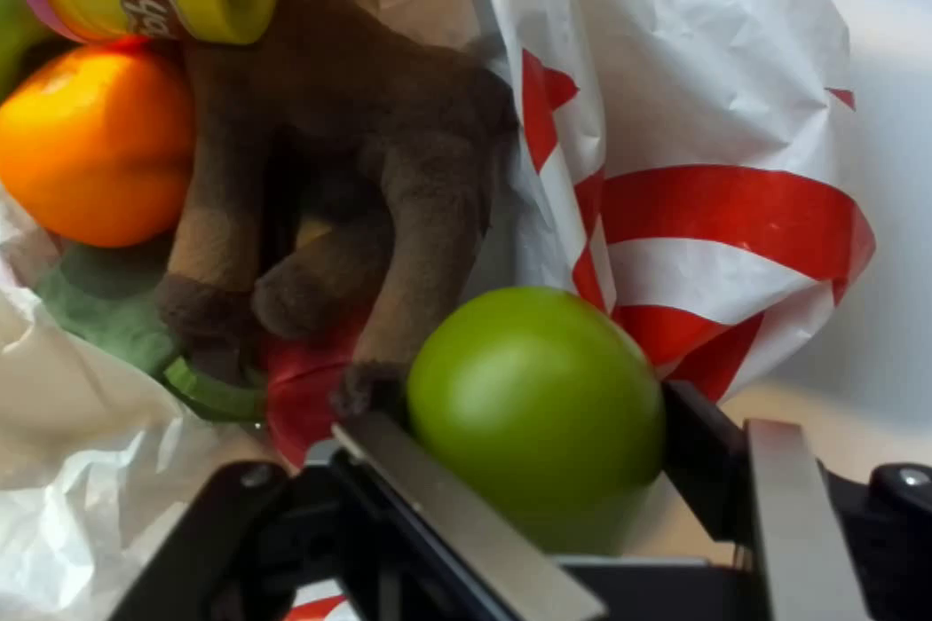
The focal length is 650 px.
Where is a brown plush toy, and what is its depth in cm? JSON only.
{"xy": [380, 107], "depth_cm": 19.7}
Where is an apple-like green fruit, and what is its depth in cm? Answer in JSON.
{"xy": [534, 393], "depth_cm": 12.7}
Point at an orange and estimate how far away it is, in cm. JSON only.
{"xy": [92, 127], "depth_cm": 20.9}
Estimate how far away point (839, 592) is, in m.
0.076
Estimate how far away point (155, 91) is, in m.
0.214
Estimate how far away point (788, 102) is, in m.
0.174
